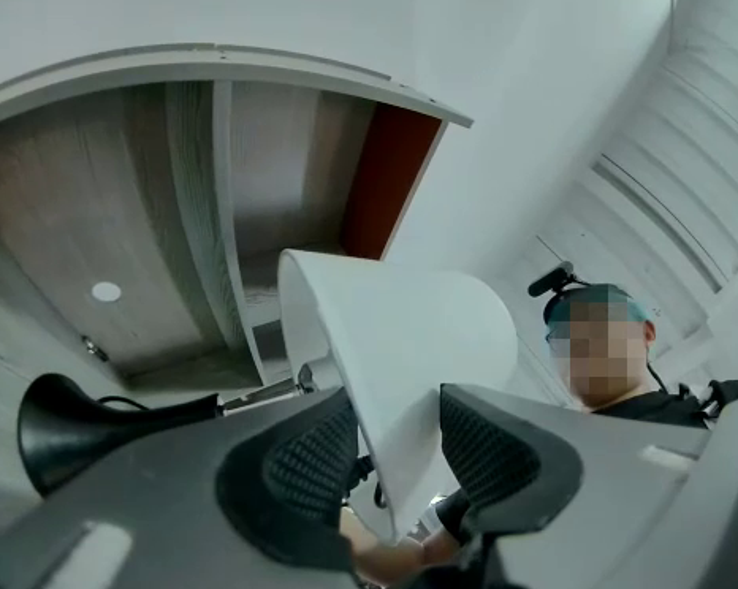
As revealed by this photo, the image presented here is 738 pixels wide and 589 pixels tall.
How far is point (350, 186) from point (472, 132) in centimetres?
31.2

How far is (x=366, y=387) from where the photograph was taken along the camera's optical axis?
0.089 metres

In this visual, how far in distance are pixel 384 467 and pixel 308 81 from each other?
0.728 feet

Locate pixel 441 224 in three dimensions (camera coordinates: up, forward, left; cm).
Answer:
(21.6, 68.5, -21.8)

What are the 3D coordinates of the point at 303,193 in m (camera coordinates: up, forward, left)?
(0.154, 0.351, 0.105)

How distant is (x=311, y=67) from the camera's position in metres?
0.142

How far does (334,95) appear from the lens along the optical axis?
242 millimetres

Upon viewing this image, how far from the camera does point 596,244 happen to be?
1.121 metres

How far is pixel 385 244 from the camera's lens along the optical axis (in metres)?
0.339

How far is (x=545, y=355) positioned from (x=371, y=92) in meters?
2.044

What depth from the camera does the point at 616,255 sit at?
40.30 inches

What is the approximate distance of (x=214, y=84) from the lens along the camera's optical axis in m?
0.103

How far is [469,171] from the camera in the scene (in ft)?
1.762

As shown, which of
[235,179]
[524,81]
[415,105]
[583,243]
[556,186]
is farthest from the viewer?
[583,243]

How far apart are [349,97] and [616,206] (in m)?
1.523

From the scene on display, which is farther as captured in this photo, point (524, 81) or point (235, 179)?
point (524, 81)

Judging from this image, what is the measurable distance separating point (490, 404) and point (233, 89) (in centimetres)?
33.6

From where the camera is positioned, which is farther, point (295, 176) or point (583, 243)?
point (583, 243)

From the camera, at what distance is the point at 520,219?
101.2 centimetres

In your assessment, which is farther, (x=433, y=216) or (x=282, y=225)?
(x=433, y=216)

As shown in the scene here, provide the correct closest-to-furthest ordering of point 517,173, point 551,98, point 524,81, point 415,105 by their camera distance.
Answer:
point 415,105 < point 524,81 < point 551,98 < point 517,173

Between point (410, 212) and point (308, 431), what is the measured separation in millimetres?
571

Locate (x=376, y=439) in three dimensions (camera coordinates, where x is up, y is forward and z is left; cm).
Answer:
(-5.5, 8.5, -0.2)
